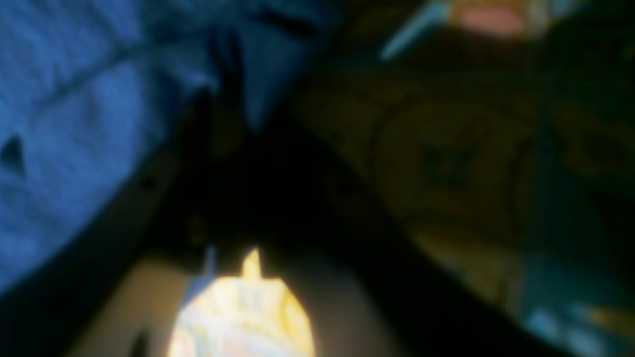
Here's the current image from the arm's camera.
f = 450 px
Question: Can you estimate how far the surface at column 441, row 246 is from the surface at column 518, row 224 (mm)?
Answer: Somewhere around 17 millimeters.

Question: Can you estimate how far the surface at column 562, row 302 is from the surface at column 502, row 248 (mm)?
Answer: Somewhere around 15 millimeters.

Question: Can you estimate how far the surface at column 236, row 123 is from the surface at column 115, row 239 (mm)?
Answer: Somewhere around 40 millimeters.

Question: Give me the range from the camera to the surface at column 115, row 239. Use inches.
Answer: Depth: 2.6 inches.

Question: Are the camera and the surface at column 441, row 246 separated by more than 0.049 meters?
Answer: yep

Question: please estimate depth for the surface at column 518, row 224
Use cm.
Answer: About 10.1 centimeters.

